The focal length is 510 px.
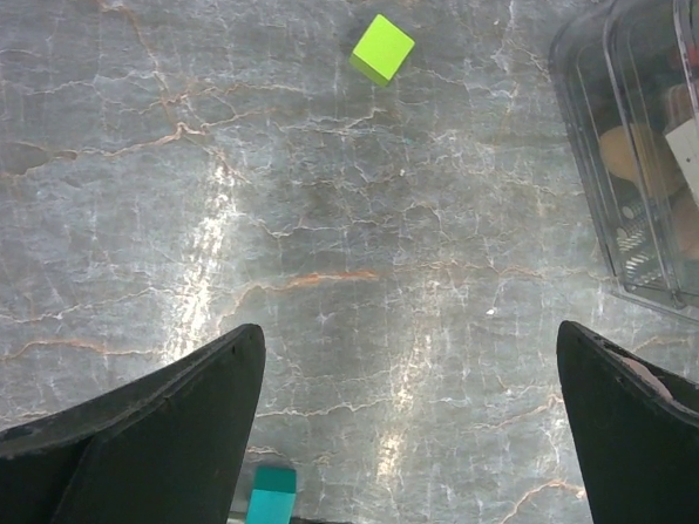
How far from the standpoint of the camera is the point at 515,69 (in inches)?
11.87

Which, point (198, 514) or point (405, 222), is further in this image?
point (405, 222)

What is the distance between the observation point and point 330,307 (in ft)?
1.02

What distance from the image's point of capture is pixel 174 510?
0.319ft

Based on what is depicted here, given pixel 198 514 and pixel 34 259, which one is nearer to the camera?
pixel 198 514

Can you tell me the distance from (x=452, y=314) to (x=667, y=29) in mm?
192

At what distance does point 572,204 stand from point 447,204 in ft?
0.28

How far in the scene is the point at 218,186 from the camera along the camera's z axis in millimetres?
295

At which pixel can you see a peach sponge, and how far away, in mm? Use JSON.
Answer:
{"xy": [628, 152], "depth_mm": 261}

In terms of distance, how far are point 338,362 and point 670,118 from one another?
0.737 ft

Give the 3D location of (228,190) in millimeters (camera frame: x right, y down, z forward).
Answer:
(-66, -40, 295)

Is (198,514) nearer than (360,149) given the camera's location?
Yes

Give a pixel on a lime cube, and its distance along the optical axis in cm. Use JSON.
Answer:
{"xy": [382, 49], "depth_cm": 26.9}

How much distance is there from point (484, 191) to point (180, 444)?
25.4 cm

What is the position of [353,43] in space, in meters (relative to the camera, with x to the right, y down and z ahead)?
(0.003, -0.124, 0.291)

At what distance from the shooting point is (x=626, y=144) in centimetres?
25.9

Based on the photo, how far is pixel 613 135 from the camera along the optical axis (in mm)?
267

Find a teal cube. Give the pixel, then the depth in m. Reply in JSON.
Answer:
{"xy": [271, 498], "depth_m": 0.299}

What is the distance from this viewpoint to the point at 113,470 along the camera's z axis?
7.9cm

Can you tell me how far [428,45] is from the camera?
29.5 cm
